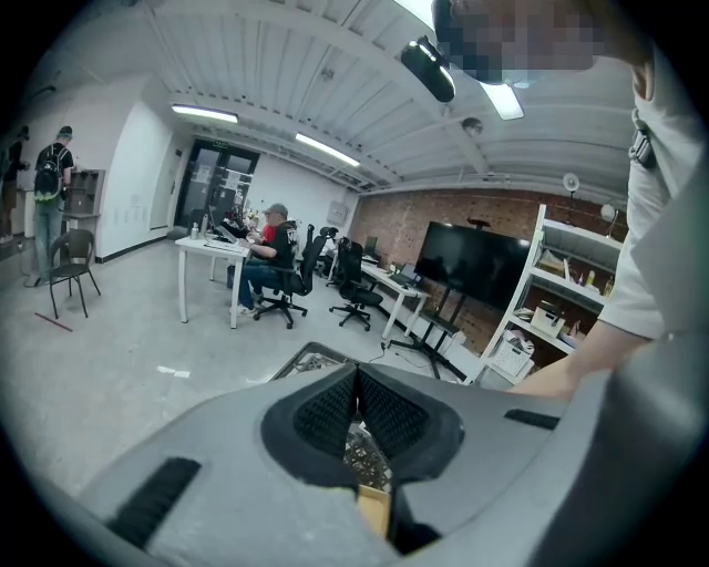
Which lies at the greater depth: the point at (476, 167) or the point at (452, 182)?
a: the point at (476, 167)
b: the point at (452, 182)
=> b
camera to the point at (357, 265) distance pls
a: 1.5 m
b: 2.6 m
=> b
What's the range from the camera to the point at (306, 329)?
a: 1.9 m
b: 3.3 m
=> a
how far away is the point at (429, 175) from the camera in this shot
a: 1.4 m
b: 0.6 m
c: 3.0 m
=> c
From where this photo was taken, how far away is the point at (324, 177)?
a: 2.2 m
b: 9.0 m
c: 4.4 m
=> c
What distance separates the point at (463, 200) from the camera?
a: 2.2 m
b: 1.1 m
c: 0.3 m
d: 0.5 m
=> a
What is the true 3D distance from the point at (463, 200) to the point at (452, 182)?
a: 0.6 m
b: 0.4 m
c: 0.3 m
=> a
